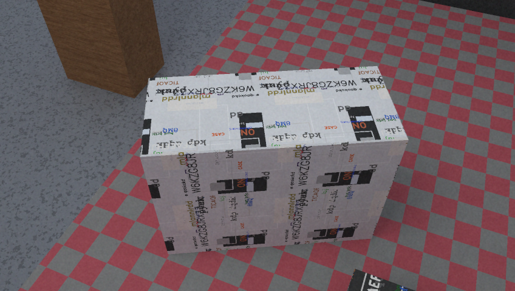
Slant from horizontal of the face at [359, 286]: 0 deg
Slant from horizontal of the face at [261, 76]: 0 deg
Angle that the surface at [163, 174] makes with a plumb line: 0 deg
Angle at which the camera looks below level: 48 deg
